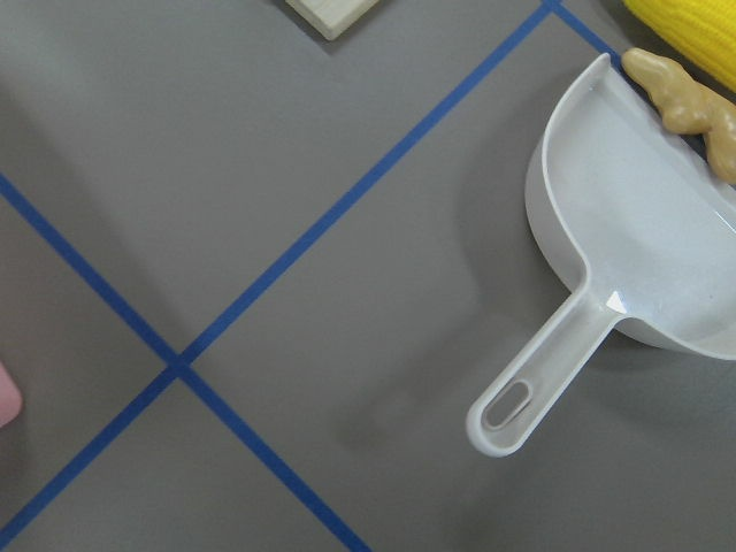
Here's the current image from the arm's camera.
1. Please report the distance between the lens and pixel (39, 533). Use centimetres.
34.0 centimetres or so.
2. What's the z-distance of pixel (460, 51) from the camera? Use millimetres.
417 millimetres from the camera.
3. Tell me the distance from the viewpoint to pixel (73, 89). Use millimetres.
Looks like 390 millimetres.
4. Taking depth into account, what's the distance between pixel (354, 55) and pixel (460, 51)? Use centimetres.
I get 8.3 centimetres.
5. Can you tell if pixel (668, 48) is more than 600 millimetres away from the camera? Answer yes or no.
No.
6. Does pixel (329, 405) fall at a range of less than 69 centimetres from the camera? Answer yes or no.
Yes.
